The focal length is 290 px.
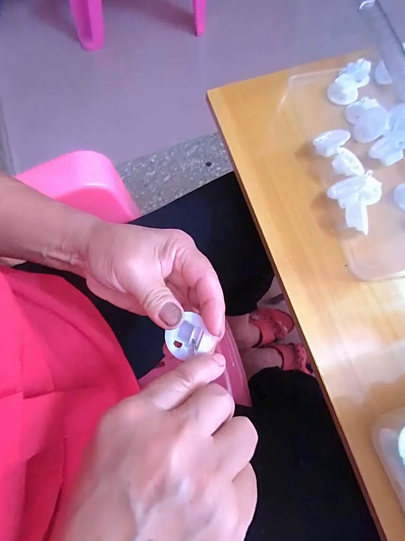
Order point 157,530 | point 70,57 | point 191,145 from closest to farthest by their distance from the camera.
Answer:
1. point 157,530
2. point 191,145
3. point 70,57

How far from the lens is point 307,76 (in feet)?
1.063

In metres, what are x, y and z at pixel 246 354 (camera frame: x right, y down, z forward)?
(0.093, 0.176, 0.598)

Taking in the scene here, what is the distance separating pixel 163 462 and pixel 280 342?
0.612 m

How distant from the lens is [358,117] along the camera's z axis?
0.975 feet

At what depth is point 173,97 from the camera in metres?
1.317

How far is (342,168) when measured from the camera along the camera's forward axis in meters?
0.277

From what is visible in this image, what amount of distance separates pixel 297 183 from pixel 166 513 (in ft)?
0.920

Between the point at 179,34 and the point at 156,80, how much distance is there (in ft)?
0.759

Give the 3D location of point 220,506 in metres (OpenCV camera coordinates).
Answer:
(0.007, 0.095, 0.115)

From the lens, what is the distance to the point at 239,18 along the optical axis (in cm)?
106.9

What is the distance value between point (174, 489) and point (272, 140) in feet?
1.093

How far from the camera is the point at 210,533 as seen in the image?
0.112 meters

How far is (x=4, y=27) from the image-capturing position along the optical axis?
1042 millimetres

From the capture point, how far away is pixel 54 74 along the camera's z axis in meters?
1.132

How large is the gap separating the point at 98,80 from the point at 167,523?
1.373 meters

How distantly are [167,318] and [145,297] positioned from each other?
0.071 ft

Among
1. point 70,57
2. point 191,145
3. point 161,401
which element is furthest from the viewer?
point 70,57

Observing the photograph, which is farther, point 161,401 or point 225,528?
point 161,401

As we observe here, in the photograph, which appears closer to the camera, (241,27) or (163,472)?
(163,472)

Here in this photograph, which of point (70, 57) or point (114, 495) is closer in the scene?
point (114, 495)

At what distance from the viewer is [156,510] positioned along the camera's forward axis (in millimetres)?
112

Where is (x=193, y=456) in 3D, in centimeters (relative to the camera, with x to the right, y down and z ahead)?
(-0.4, 7.9, 12.1)
